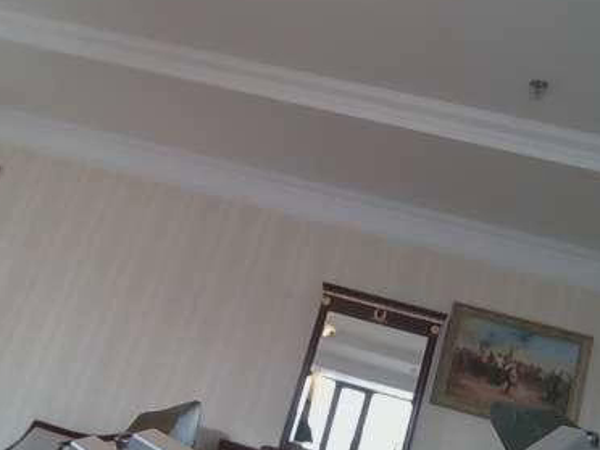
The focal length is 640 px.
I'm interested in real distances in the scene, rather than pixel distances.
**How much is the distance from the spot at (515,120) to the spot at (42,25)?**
2433 millimetres.

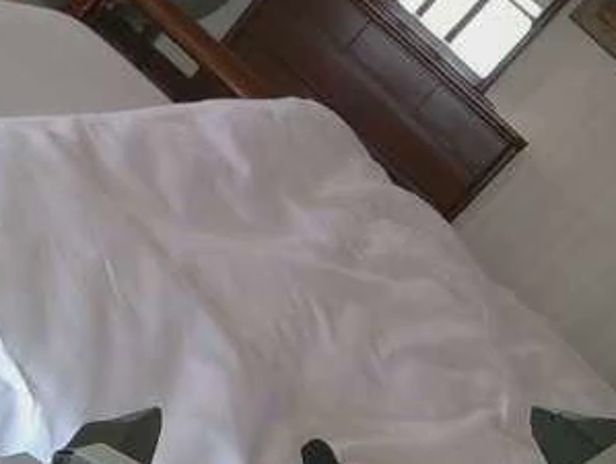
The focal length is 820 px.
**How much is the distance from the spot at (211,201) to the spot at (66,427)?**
383 millimetres.

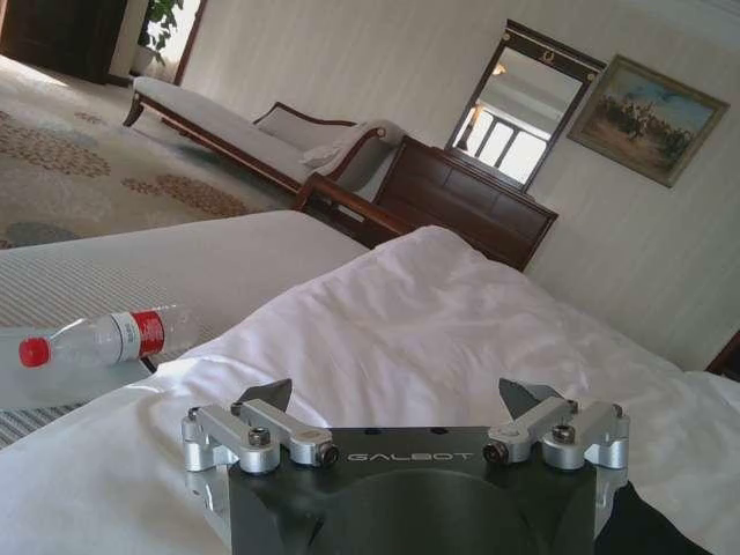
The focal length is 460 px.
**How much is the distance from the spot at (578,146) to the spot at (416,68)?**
1338 millimetres.

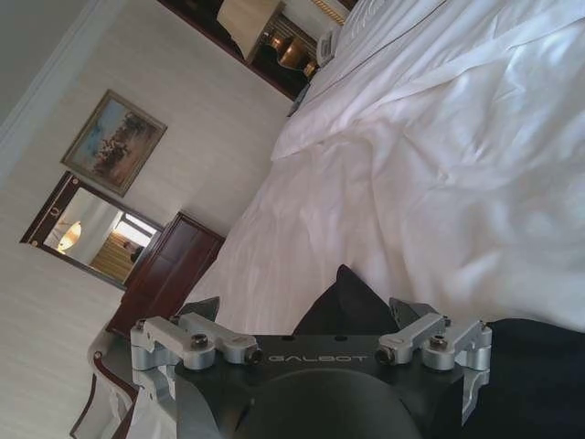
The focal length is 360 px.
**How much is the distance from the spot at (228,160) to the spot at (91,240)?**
1489 millimetres.

